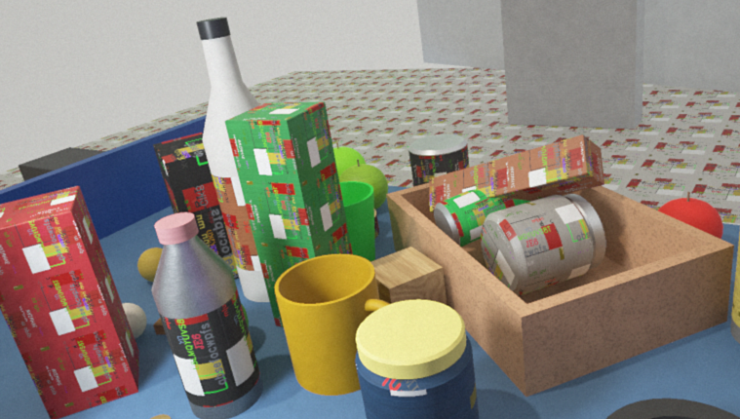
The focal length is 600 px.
**Measure how far the point at column 382, row 284 and the jar at column 542, row 242 are from each other. Report lengths in metres. A rough figure will do.**
Approx. 0.15 m.

**How far off is the jar at column 542, row 242 from whoever took this picture, in metres? A rough figure will do.**
Approx. 0.56 m.

**Along the viewing direction, how far away is the box at column 289, row 186, in metres? A rough figure will do.**
Approx. 0.53 m.

**Would you say the bottle at column 204, row 323 sits under 0.2 m away from the camera?**
No.

**What distance is the point at column 644, row 194 from the camera at, in metres? A rough figure will do.**
Approx. 2.49 m.

**From this vantage point, how far off is the point at column 187, row 265, in metres? A rough figure will do.**
Approx. 0.46 m.

